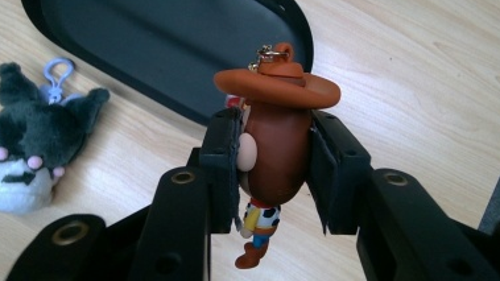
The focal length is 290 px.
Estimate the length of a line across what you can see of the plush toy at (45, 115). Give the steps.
Physical size ≈ 14.9 cm
Opposite edges: (21, 213), (59, 58)
Size in the image = sqrt((59 - 21)^2 + (213 - 58)^2) = 160 px
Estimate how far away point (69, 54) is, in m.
0.29
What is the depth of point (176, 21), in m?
0.30
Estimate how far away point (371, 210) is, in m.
0.07
